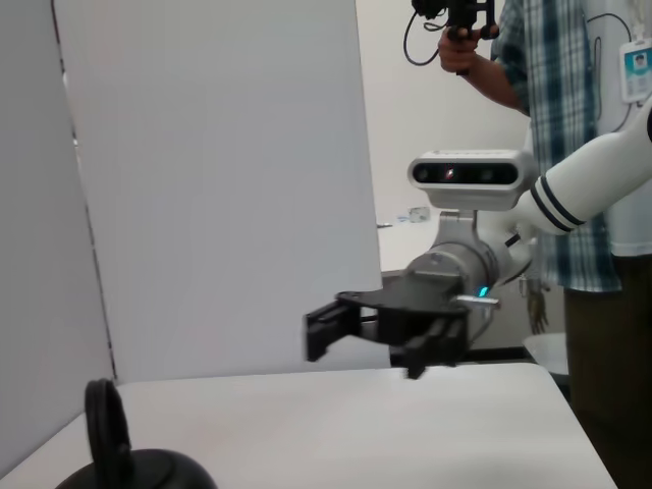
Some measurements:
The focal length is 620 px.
> Of the two, the surface at 296,171 and the plaid shirt @ 554,113, which is closest to the camera?
surface at 296,171
> What's the z-distance of the teapot @ 138,471 from the camera (cm)? Leave out the unit.
43.6
> Estimate how far from the lens the surface at 645,52 is. (in cm) Leave out the unit.
94.4
